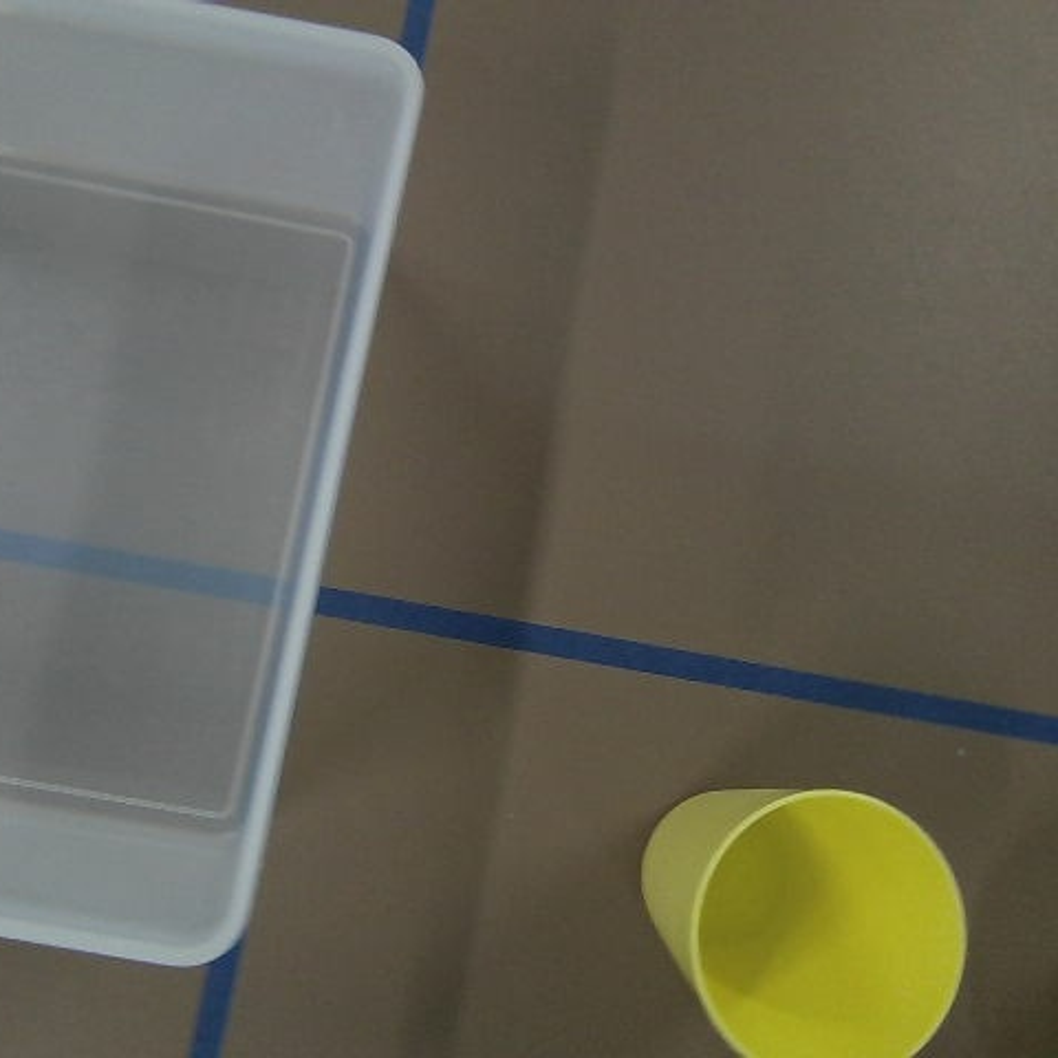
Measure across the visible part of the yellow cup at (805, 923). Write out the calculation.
True size ≈ 8.6 cm
Edges: (655, 923), (964, 923)
Size in pixels = 964 - 655 = 309 px
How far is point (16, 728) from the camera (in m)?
0.341
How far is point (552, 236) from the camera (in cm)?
37.4
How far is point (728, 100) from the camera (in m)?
0.385
